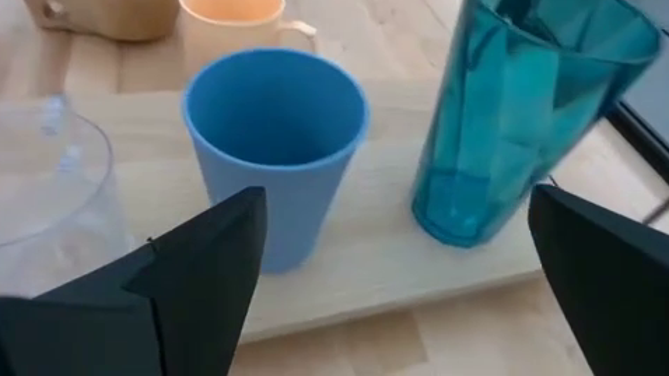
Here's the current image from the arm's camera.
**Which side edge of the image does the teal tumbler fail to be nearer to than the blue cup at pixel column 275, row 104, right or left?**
left

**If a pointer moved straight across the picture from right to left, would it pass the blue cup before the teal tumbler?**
no

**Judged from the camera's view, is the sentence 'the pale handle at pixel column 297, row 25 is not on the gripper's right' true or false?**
true

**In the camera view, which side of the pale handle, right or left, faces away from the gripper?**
left

